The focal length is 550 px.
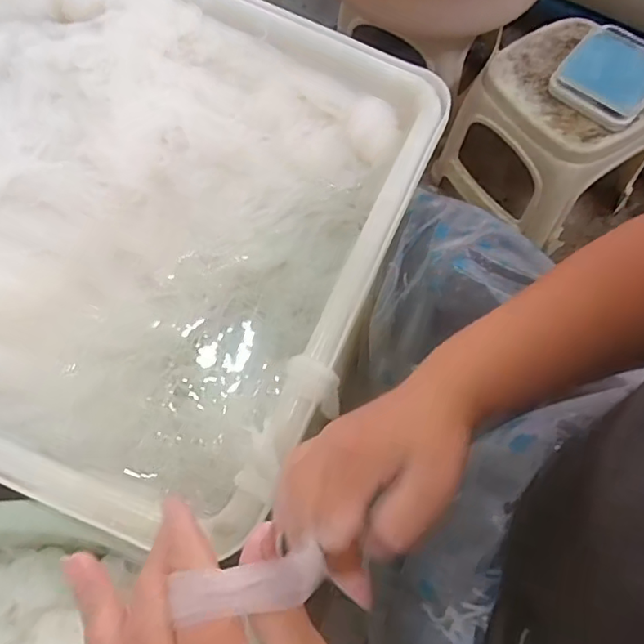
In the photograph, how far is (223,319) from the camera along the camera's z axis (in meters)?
0.511

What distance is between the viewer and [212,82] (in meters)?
0.587

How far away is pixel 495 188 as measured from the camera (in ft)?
3.148

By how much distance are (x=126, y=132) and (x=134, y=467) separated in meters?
0.321

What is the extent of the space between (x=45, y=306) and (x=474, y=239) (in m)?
0.397

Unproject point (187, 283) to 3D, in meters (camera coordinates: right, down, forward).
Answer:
(-0.125, -0.039, 0.522)

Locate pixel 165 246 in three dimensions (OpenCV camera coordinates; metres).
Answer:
(-0.148, -0.074, 0.529)

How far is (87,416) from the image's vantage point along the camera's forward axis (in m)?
0.472

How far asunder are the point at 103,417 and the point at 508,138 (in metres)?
0.669

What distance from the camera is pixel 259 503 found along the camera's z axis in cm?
40.4

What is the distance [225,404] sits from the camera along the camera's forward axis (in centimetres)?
47.2

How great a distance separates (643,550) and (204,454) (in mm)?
336

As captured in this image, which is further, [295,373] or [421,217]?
[421,217]

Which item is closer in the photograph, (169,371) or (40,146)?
(169,371)

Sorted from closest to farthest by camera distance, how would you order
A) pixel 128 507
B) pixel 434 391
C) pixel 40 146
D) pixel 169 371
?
pixel 434 391
pixel 128 507
pixel 169 371
pixel 40 146

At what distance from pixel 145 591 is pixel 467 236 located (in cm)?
39.6

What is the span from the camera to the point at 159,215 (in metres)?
0.535

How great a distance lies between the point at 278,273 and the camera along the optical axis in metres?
0.529

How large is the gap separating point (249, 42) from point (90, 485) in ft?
1.568

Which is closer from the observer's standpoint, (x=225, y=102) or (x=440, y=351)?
(x=440, y=351)

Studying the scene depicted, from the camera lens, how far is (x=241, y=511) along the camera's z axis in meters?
0.402

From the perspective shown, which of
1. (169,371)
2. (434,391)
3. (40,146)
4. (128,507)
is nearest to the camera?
(434,391)

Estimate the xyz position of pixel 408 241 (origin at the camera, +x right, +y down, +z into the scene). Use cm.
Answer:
(8.5, -8.1, 52.9)
